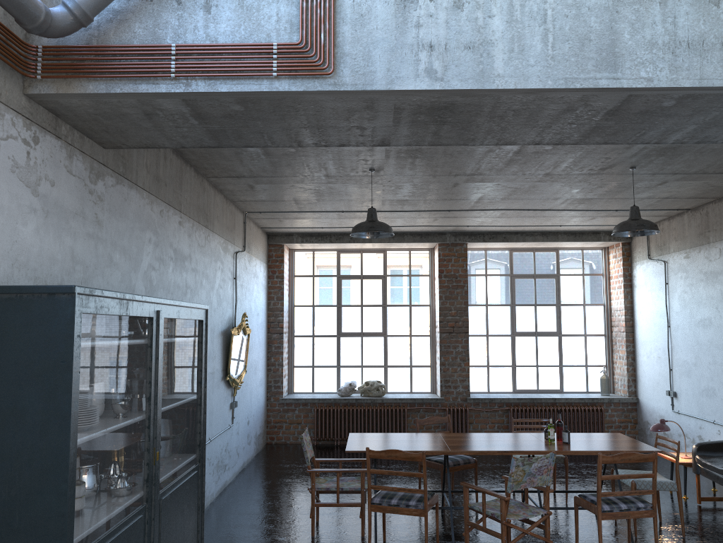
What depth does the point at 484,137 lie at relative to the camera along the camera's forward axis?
439 cm

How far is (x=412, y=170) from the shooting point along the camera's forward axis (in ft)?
23.6

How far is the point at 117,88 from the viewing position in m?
3.54

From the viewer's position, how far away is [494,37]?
3531 mm

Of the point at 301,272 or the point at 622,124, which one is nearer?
the point at 622,124

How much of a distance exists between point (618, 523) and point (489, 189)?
4183 mm

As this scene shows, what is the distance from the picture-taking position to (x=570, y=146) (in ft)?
20.5

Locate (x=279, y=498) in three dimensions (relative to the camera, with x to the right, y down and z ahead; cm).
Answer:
(-102, 282, 780)

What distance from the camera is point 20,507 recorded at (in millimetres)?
2820

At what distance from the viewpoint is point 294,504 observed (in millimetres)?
7519

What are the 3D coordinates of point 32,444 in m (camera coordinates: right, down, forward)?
(-1.50, 0.78, 2.85)

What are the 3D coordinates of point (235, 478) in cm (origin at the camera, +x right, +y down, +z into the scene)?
(-178, 292, 885)

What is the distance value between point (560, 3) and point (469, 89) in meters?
0.71

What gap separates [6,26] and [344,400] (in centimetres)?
905

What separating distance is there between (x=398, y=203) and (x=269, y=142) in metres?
4.74

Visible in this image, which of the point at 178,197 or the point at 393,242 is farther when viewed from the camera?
the point at 393,242

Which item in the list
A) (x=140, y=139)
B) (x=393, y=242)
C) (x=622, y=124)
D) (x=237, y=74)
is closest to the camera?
(x=237, y=74)

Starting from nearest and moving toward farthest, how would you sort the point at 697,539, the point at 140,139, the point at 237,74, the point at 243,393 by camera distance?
the point at 237,74 → the point at 140,139 → the point at 697,539 → the point at 243,393

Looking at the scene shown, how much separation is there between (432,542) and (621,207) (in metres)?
5.82

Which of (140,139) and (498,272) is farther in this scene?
(498,272)

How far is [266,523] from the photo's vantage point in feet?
22.2

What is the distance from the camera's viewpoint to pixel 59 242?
3962mm

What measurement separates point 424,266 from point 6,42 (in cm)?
984
